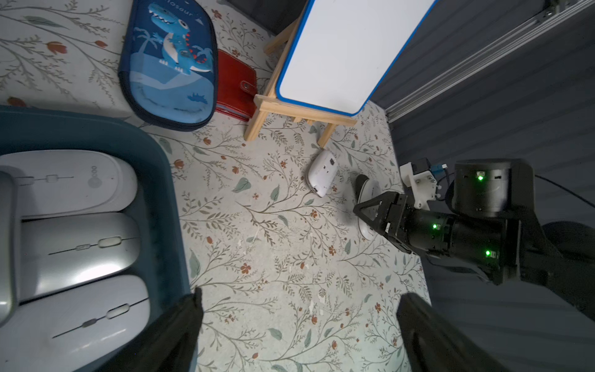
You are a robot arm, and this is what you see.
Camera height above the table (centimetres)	28.7
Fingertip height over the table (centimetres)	20.2
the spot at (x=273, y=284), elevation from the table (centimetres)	0.0
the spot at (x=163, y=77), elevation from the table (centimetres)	3.3
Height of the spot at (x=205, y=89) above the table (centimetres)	3.8
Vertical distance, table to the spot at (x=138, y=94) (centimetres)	2.9
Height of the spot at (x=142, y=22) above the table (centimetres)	3.7
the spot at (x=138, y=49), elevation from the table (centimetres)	3.3
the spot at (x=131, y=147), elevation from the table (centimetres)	4.3
